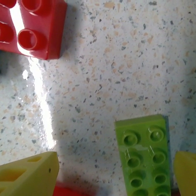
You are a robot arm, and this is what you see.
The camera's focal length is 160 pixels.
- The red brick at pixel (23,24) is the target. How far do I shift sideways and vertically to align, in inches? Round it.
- Left by 2 in; up by 3 in
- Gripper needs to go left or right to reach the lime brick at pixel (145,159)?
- Right
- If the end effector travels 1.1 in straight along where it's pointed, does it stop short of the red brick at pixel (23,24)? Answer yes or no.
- No
